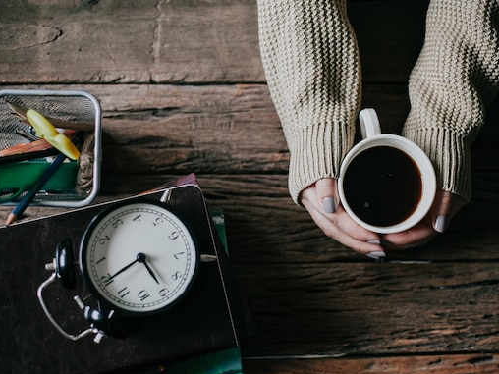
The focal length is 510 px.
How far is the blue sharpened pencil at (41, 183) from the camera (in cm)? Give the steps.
Edges: (77, 149), (5, 222)
Real size across the view ≈ 13.5 cm
Size in pixels = sqrt((77 - 5)^2 + (222 - 149)^2) = 103 px
Depth = focal length * real size / size in pixels = 510 * 13.5 / 103 = 66.8 cm
